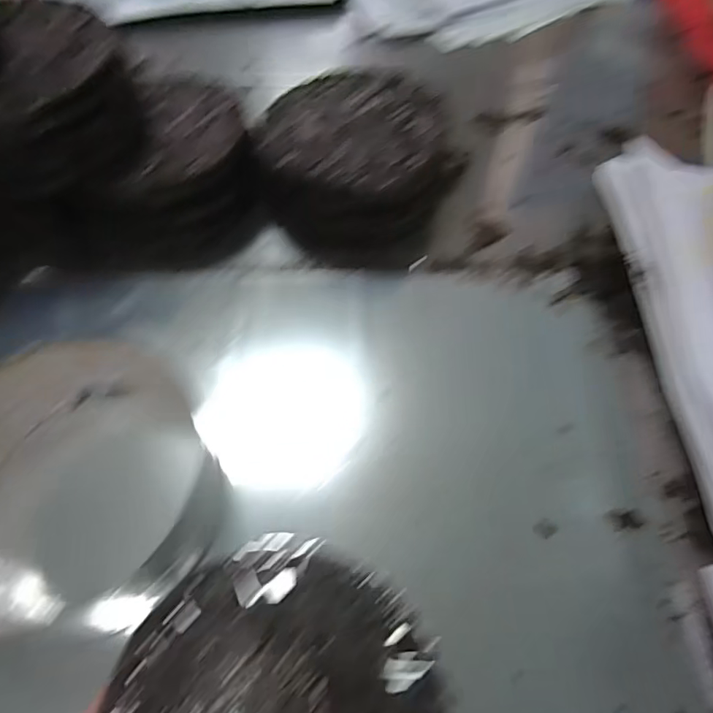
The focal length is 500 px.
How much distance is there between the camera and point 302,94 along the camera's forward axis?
0.56m

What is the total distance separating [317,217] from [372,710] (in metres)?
0.42

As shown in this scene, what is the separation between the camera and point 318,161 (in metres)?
0.50

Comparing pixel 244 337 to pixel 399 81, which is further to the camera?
pixel 399 81

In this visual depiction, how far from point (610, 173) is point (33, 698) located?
2.405 ft

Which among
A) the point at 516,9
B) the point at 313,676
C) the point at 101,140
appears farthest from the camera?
the point at 516,9

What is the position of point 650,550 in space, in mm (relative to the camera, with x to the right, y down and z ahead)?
(234, 154, 401)

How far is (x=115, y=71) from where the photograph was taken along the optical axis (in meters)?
0.46

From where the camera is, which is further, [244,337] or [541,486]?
[244,337]

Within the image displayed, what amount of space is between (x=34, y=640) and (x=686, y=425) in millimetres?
538

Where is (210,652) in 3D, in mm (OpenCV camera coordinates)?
(-79, 160, 273)

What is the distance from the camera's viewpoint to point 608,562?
15.63 inches

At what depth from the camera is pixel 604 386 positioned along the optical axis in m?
0.47

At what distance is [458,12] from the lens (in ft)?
2.62

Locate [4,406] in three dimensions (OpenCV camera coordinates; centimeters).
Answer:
(-28.9, 4.1, 41.4)

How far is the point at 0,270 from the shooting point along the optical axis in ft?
1.71

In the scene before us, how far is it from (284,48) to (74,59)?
16.08 inches

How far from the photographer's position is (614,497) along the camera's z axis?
0.42 m

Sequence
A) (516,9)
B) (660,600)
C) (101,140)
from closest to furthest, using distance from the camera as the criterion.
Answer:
(660,600) → (101,140) → (516,9)

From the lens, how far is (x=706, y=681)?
1.171 ft

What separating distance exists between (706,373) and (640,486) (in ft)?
0.40

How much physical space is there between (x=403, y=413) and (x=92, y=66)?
1.376 feet

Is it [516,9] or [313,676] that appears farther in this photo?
[516,9]
